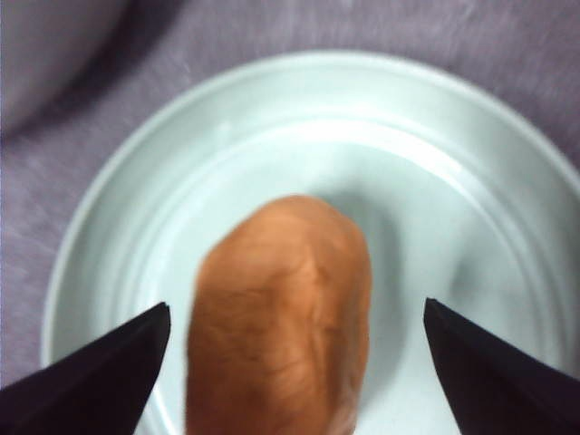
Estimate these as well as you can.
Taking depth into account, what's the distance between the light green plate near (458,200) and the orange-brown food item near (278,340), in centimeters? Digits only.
9
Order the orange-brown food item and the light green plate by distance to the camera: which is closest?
orange-brown food item
